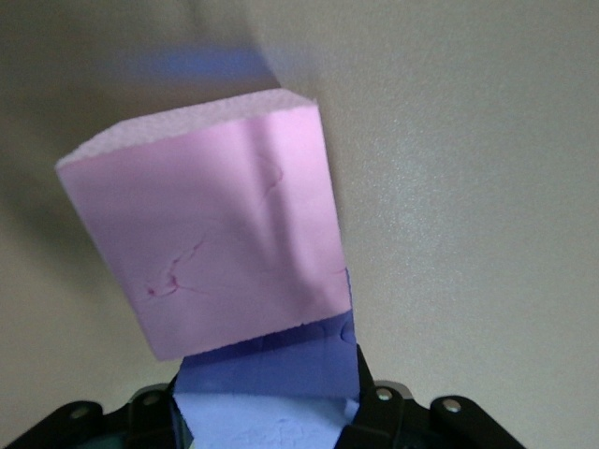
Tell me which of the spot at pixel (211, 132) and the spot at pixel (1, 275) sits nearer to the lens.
spot at pixel (211, 132)
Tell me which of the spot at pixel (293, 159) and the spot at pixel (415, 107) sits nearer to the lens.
spot at pixel (293, 159)
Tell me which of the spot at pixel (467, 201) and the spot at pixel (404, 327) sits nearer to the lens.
spot at pixel (467, 201)
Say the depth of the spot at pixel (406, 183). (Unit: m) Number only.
0.158
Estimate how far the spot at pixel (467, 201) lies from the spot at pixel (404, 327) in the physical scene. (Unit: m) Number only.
0.075
